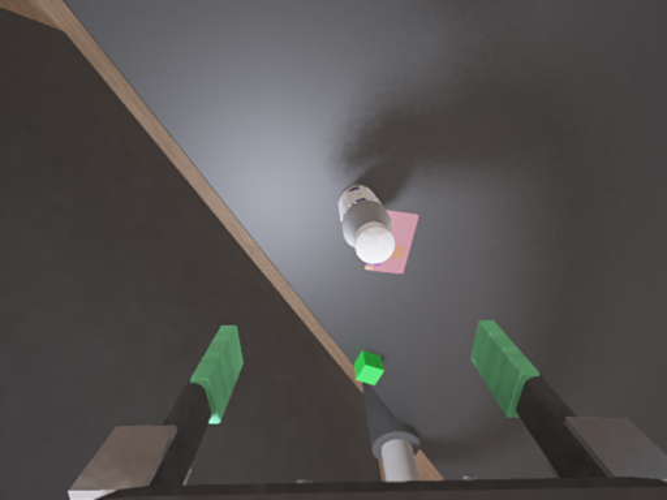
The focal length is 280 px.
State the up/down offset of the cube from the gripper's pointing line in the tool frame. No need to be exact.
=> Down 23 cm
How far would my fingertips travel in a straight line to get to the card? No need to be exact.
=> 26 cm
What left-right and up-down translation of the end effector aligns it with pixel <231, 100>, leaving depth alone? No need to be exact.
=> Left 12 cm and up 12 cm
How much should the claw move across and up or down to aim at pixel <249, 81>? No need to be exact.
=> Left 10 cm and up 14 cm
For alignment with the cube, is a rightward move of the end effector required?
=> Yep
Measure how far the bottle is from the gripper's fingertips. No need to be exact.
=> 13 cm
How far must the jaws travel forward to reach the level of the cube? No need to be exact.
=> 21 cm
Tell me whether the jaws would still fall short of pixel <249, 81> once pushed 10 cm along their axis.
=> Yep
